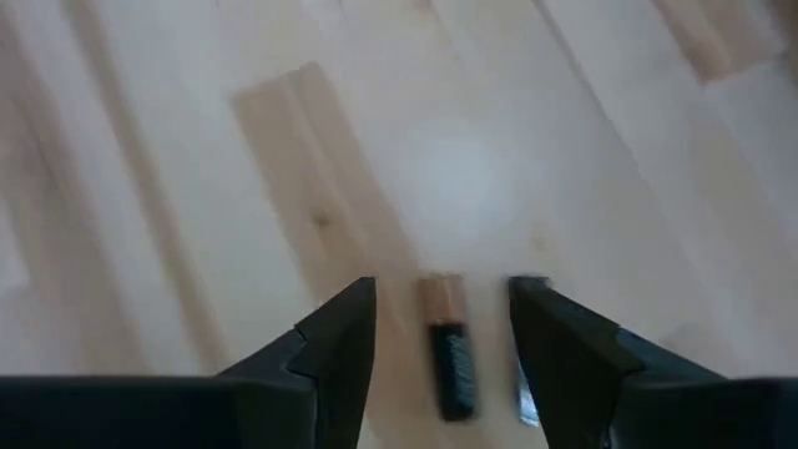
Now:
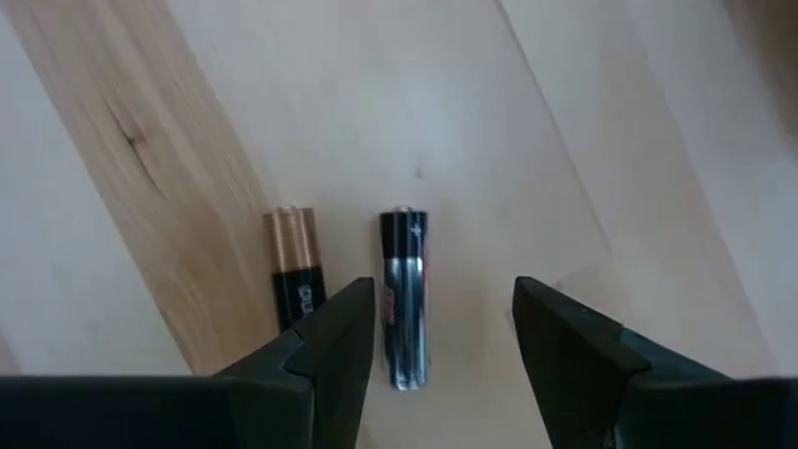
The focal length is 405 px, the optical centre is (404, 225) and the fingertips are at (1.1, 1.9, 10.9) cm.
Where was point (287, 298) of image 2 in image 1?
[438, 345]
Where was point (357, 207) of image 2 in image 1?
[491, 272]
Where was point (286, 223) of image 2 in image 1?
[436, 286]
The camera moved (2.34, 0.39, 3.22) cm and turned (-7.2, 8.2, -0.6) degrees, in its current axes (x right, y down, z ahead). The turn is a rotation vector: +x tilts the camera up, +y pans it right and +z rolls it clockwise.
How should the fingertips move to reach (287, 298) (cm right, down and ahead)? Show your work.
Match in image 1: (438, 345)
Lens distortion: small
Without the rotation = (438, 345) rotated by (7.2, -8.2, 0.6) degrees = (379, 291)
Disparity in x = 379 - 287 = 92 px
Pixels from centre = 379 - 404 = -25 px
Depth = (focal length · move right - pixels from centre · move ahead) / disparity = (405 · 2.34 - (-25) · 3.22) / 92 = (947.7 - (-80.5)) / 92 = 1028.2 / 92 = 11.2 cm
Right of the camera = (x - centre x) · depth / focal length = (287 - 404) · 11.2 / 405 = -3.2 cm
Down from the camera = (y - centre y) · depth / focal length = (298 - 225) · 11.2 / 405 = 2.0 cm
From the fingertips = (right, down, depth) - fingertips = (-3.2, 2.0, 11.2) - (1.1, 1.9, 10.9) = (-4.3, 0.1, 0.3) cm
Would the fingertips close on that exact spot? maybe
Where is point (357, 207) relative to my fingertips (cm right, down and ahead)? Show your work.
Match in image 1: (491, 272)
Lens distortion: small
Without the rotation = (491, 272) rotated by (7.2, -8.2, 0.6) degrees = (431, 221)
Disparity in x = 431 - 357 = 74 px
Pixels from centre = 431 - 404 = 27 px
Depth = (focal length · move right - pixels from centre · move ahead) / disparity = (405 · 2.34 - 27 · 3.22) / 74 = (947.7 - 86.94) / 74 = 860.76 / 74 = 11.6 cm
Right of the camera = (x - centre x) · depth / focal length = (357 - 404) · 11.6 / 405 = -1.3 cm
Down from the camera = (y - centre y) · depth / focal length = (207 - 225) · 11.6 / 405 = -0.5 cm
From the fingertips = (right, down, depth) - fingertips = (-1.3, -0.5, 11.6) - (1.1, 1.9, 10.9) = (-2.4, -2.4, 0.7) cm
Would the fingertips close on that exact spot? no
